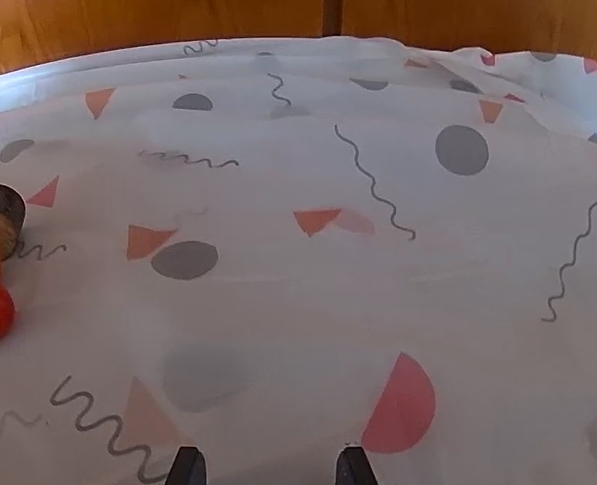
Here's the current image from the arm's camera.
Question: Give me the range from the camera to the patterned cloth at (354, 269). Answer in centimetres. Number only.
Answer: 19.9

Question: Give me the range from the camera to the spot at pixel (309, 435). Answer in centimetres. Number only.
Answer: 13.5

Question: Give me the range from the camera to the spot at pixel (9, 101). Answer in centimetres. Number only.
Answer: 36.6

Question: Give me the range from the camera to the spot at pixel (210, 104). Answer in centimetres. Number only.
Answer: 32.2

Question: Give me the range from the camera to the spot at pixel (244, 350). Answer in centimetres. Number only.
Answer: 16.2

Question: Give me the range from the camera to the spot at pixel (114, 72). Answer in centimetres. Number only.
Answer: 38.5

